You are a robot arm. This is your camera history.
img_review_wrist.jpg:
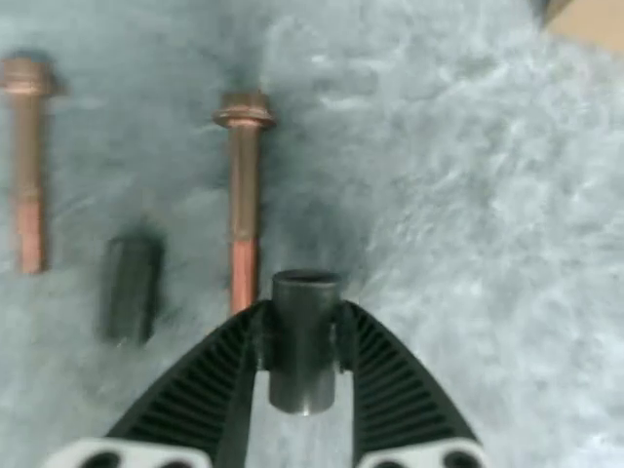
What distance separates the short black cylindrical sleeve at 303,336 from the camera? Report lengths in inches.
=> 4.5
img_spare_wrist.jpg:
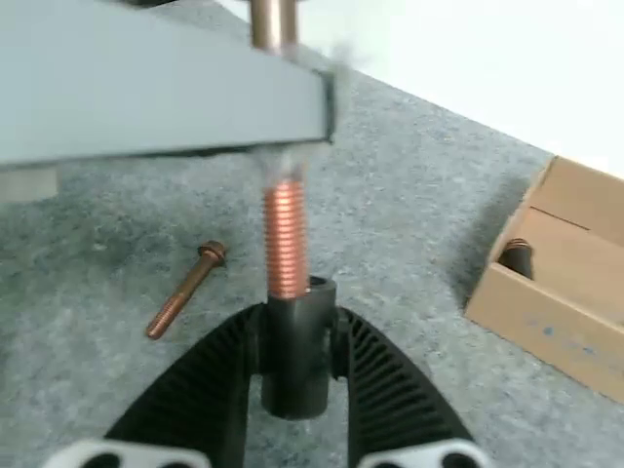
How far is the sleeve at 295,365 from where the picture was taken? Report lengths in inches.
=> 4.3
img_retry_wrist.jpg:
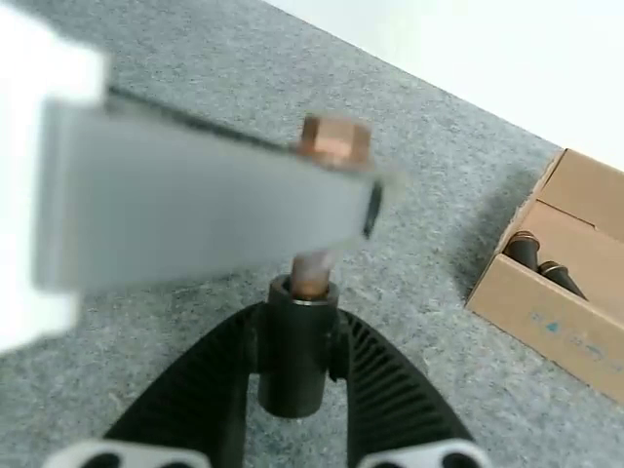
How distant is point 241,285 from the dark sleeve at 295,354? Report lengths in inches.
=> 6.3
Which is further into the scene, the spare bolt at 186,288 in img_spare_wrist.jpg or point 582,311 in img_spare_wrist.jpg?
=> spare bolt at 186,288 in img_spare_wrist.jpg
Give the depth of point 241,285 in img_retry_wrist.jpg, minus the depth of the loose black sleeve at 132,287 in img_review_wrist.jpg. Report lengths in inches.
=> 4.5
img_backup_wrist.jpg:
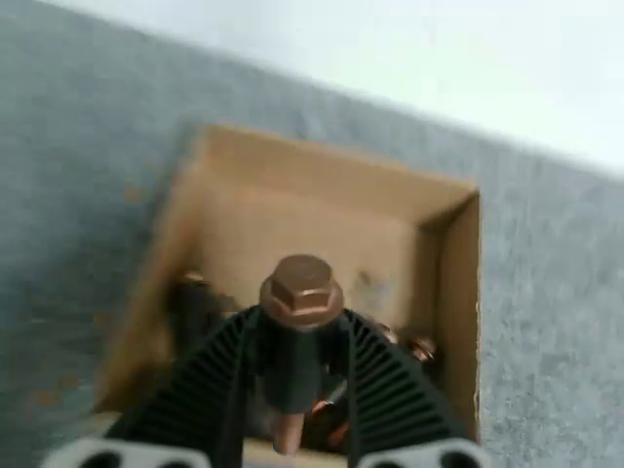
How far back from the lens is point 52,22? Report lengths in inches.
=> 13.0
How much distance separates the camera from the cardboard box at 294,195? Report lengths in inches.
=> 10.7
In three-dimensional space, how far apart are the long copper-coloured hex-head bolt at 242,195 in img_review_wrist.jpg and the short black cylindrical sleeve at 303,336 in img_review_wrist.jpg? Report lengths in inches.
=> 2.3
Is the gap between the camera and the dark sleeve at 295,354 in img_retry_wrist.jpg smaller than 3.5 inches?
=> no
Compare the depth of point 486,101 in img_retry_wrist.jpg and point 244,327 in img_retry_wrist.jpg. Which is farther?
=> point 486,101 in img_retry_wrist.jpg
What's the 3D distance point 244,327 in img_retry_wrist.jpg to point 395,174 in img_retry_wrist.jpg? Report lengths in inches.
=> 11.0
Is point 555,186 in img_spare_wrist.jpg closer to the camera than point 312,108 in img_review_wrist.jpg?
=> no
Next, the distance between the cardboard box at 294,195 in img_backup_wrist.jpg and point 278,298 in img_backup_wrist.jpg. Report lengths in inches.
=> 6.7
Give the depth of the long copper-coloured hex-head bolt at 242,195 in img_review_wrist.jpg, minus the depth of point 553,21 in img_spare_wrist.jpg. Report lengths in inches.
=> -9.5
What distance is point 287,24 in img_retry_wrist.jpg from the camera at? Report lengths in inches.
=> 22.3
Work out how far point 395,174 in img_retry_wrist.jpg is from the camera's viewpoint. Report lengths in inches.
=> 14.5
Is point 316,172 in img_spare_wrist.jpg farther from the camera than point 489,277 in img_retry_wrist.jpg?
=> yes
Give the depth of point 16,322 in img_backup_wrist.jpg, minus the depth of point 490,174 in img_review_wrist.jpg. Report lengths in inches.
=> 3.1
